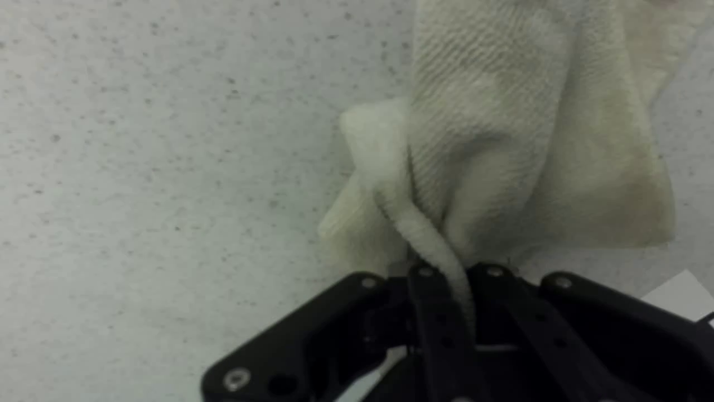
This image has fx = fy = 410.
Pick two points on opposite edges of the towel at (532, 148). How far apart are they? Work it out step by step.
Real span: about 12.4 cm
Edge pixels: (341, 116), (666, 171)
Span in pixels = sqrt((666 - 341)^2 + (171 - 116)^2) = 330 px
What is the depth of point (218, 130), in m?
0.158
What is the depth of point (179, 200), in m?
0.173
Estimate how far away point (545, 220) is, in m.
0.165
